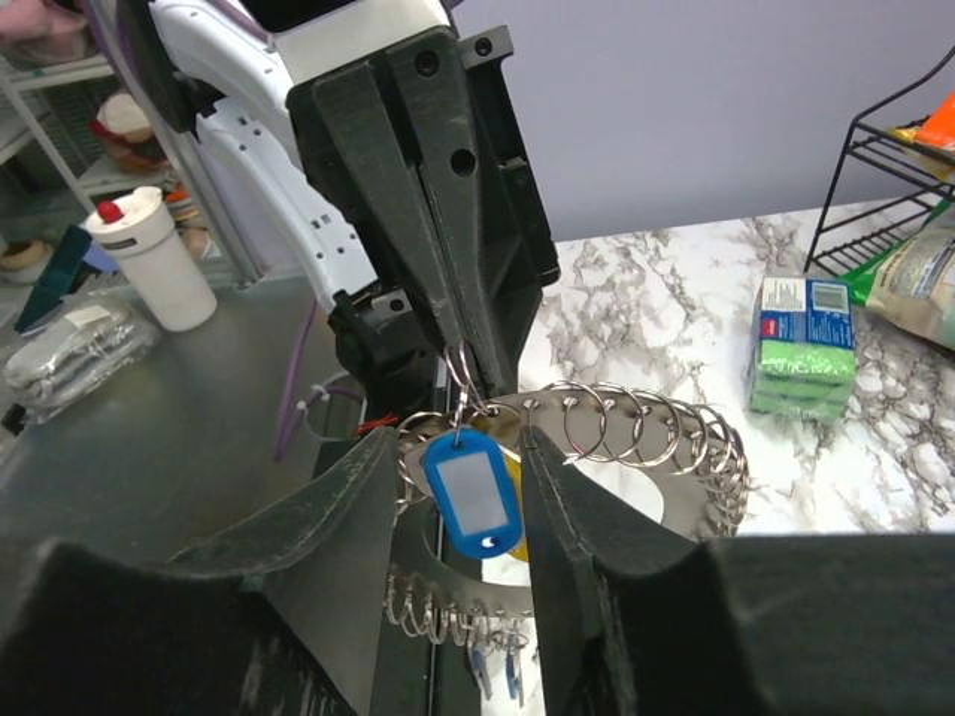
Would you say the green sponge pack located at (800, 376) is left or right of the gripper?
right

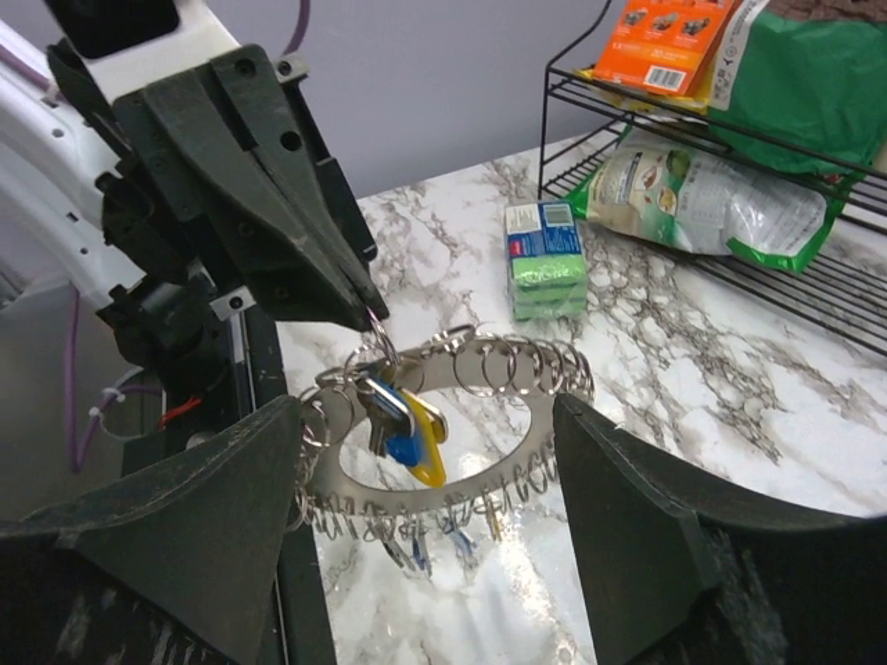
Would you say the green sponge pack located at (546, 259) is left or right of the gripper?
right

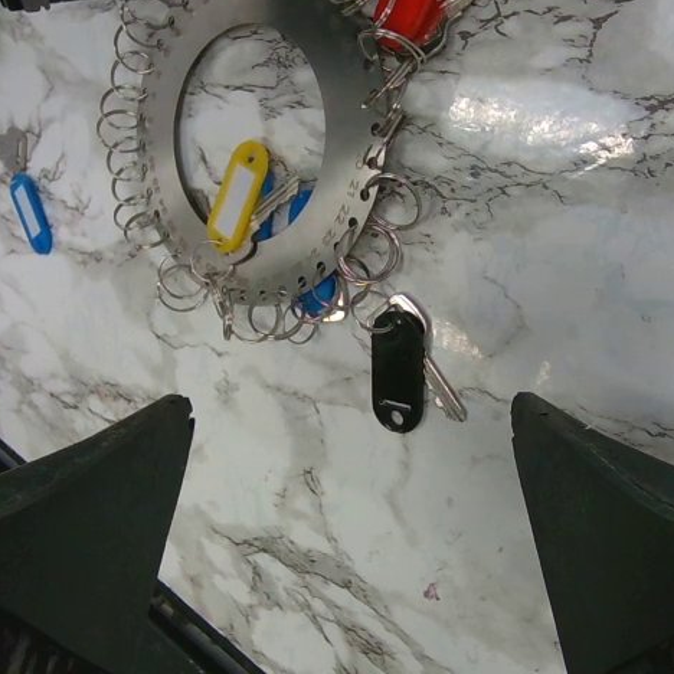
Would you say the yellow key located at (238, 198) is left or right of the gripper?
left

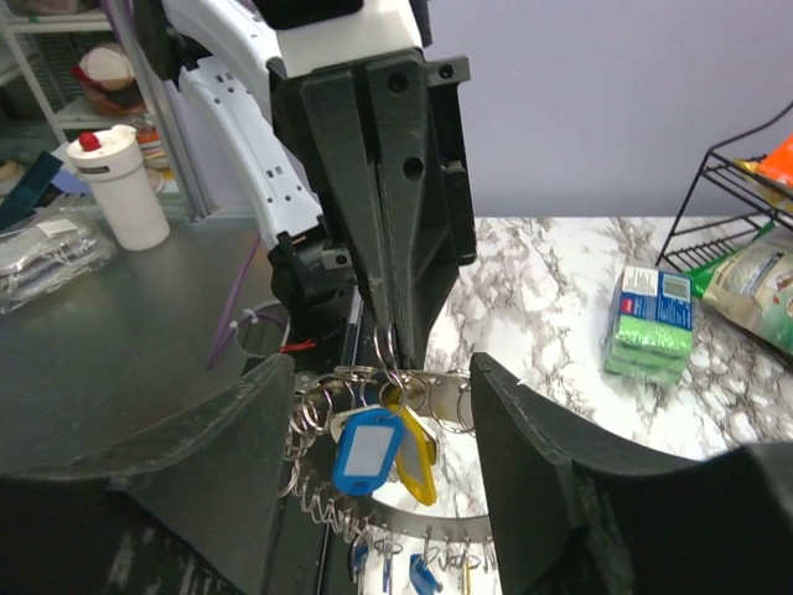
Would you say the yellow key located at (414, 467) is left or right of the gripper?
right

